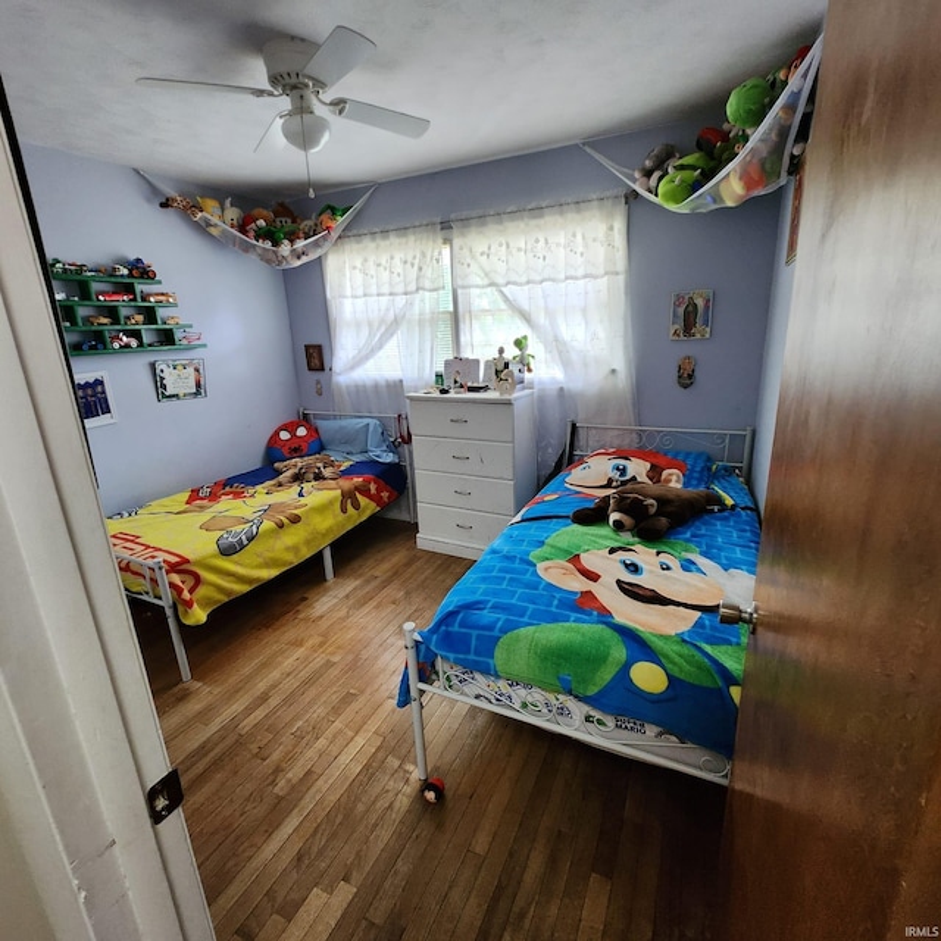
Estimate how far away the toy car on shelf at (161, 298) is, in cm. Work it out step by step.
Endpoints: (141, 297), (176, 297)
Real span ≈ 22.2 cm
Span in the image = 176 - 141 = 35 px
Focal length ≈ 480 px
Distance = focal length · real span / span in the image = 480 · 22.2 / 35 = 304.5 cm
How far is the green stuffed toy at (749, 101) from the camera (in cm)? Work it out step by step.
Endpoints: (750, 78), (750, 132)
Real span ≈ 21.3 cm
Span in the image = 132 - 78 = 54 px
Distance = focal length · real span / span in the image = 480 · 21.3 / 54 = 189.3 cm
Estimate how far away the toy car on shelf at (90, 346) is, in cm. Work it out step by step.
Endpoints: (72, 347), (103, 343)
Real span ≈ 17.9 cm
Span in the image = √((103 - 72)² + (347 - 343)²) = 31 px
Distance = focal length · real span / span in the image = 480 · 17.9 / 31 = 277.2 cm
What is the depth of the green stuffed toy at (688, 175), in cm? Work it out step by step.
Endpoints: (658, 200), (708, 155)
Real span ≈ 32.5 cm
Span in the image = √((708 - 658)² + (200 - 155)²) = 67 px
Distance = focal length · real span / span in the image = 480 · 32.5 / 67 = 232.8 cm
